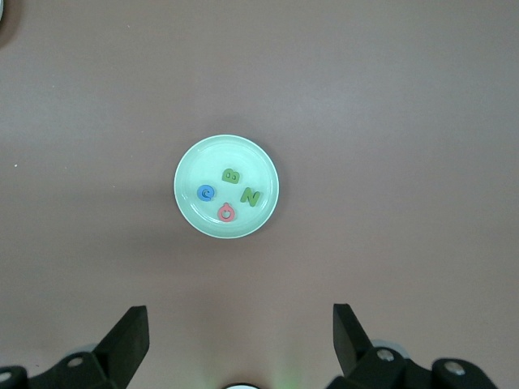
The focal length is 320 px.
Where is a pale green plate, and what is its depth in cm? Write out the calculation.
Location: (192, 220)
Edges: (173, 186), (279, 186)
Span in the image = 279 - 173 = 106 px
Physical span: about 20.0 cm
Depth = focal length * physical span / span in the image = 320 * 20.0 / 106 = 60.4 cm
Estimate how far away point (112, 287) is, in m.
0.659
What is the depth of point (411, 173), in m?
0.606
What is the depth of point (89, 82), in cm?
58.8
